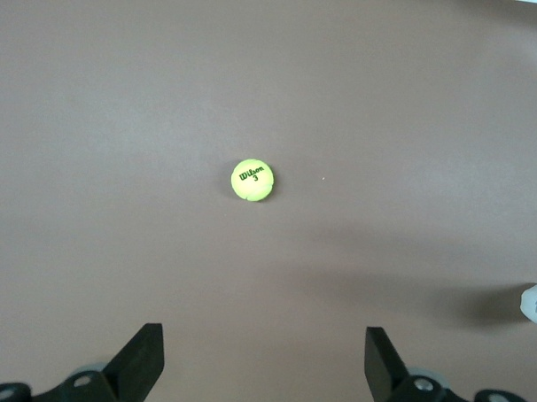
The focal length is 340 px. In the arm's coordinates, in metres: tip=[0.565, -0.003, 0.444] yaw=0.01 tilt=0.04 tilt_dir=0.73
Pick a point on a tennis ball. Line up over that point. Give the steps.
Tennis ball: pixel (252, 180)
Spot straight below the gripper: (272, 236)
Offset right in the image ≈ -0.028 m
Offset up in the image ≈ 0.097 m
Image right, in the arm's axes = (cos(yaw), sin(yaw)) = (cos(0.01), sin(0.01)) = (1.000, 0.010)
Image up, in the arm's axes = (-sin(yaw), cos(yaw)) = (-0.010, 1.000)
Move = offset right × image right + offset up × image up = -0.028 × (1.000, 0.010) + 0.097 × (-0.010, 1.000) = (-0.029, 0.097) m
Target = tip + move = (0.565, -0.003) + (-0.029, 0.097) = (0.536, 0.094) m
Distance to move = √((-0.029)² + 0.097²) = 0.101 m
Lined up before the move (within 0.02 m)? 0.101 ≥ 0.02, so no
